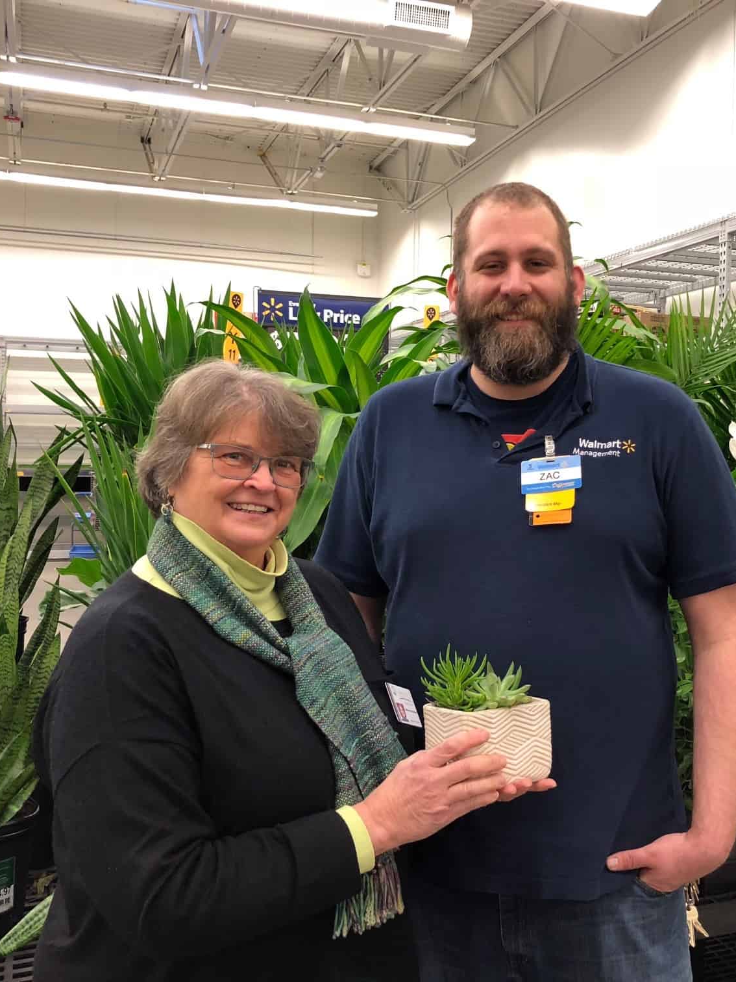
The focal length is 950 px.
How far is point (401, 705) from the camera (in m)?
1.056
